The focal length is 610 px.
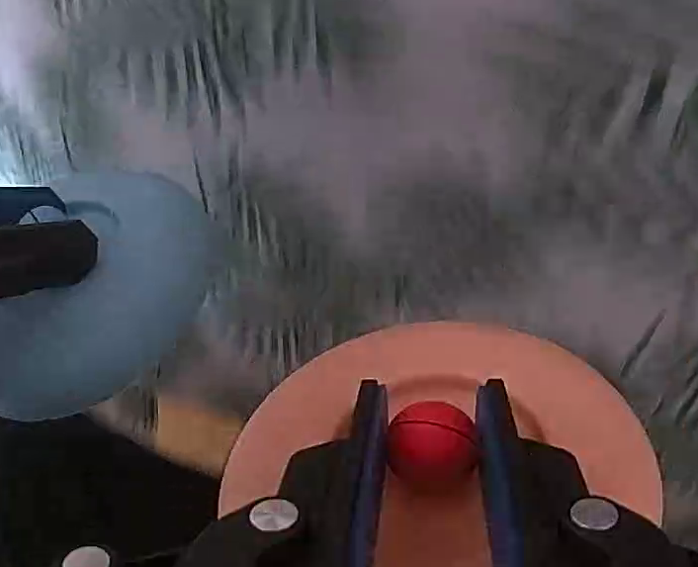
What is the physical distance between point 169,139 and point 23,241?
0.13 m

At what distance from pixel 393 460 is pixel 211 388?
0.39 m

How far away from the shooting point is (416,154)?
0.635ft

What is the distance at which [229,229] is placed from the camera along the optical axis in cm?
29.5

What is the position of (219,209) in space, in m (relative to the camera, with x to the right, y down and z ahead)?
(-0.062, -0.035, 0.284)

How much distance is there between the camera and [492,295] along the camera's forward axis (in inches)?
9.30

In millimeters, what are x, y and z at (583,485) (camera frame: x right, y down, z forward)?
(35, 31, 84)

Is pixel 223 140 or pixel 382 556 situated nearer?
pixel 382 556

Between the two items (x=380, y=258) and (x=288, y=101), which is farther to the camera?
(x=380, y=258)

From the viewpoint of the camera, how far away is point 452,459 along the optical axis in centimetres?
11.1

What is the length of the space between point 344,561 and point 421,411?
0.05 meters

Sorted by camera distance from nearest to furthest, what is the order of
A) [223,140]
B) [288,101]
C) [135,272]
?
[135,272]
[288,101]
[223,140]

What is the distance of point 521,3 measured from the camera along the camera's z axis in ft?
0.44

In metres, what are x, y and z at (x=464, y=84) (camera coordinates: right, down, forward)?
(0.032, -0.056, 0.162)

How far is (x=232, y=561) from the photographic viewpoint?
69mm

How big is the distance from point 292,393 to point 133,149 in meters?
0.19

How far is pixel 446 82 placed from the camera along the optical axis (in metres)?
0.17

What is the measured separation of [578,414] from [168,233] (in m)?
0.11

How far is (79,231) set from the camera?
14.7 centimetres

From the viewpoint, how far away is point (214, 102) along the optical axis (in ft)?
0.72

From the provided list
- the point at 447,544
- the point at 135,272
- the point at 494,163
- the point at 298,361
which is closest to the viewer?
the point at 447,544

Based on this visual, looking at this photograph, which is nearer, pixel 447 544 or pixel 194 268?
pixel 447 544

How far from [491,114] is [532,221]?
0.141 feet
